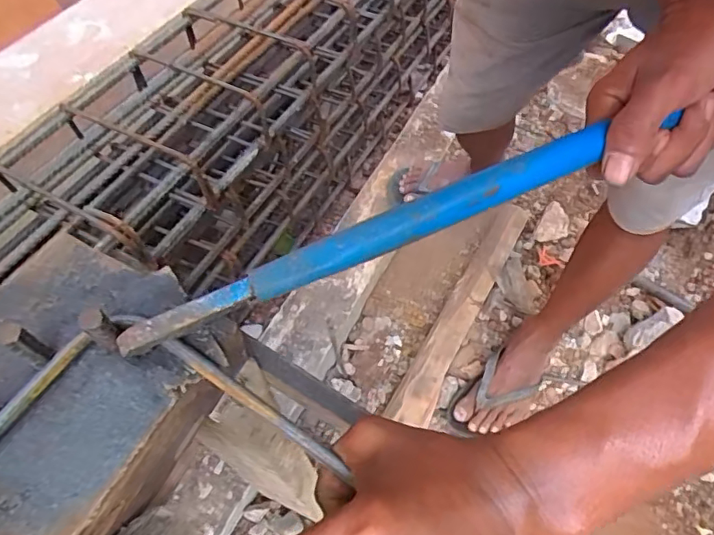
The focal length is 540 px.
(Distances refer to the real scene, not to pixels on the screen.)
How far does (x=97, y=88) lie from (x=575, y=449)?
2.864 ft

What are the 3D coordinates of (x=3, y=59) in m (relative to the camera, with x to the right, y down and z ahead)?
(-0.581, -0.350, 0.947)

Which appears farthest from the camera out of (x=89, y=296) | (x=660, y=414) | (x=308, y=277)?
(x=89, y=296)

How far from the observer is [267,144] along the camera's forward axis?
0.866 m

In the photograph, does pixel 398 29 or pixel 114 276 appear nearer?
pixel 114 276

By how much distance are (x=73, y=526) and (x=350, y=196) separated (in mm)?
1047

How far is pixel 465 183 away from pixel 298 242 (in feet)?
3.030

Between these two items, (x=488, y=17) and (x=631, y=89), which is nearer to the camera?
(x=631, y=89)

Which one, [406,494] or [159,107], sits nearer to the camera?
[406,494]

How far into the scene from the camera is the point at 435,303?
3.810 ft

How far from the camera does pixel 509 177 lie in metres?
0.297

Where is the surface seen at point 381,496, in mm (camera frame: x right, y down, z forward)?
(12, 95, 236)

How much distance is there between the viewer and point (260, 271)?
28.0cm

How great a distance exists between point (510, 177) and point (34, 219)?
80.7cm

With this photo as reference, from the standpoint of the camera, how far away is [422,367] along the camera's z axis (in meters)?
1.055

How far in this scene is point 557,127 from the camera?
4.552ft

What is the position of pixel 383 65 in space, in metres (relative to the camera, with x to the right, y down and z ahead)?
(0.059, -0.436, 1.132)

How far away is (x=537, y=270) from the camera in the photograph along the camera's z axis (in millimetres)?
1156

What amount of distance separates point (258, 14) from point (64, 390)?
904mm

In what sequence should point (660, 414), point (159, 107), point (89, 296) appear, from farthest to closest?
1. point (159, 107)
2. point (89, 296)
3. point (660, 414)

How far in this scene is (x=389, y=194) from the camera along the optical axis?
4.039 feet

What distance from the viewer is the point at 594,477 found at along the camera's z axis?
242mm

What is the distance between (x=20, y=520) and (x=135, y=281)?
118 mm
